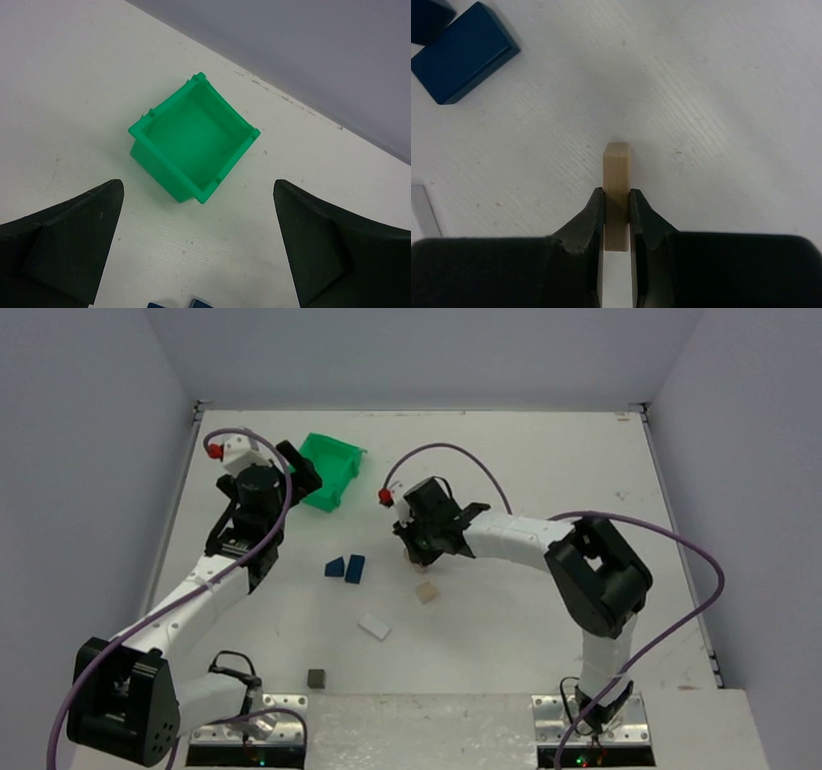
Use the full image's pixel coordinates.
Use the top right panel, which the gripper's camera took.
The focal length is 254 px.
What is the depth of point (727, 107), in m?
0.153
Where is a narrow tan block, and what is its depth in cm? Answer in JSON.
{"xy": [617, 165], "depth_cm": 13.3}
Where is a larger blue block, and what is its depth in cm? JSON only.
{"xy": [463, 53], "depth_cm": 14.3}
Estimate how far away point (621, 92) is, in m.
0.154
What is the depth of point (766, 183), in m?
0.164
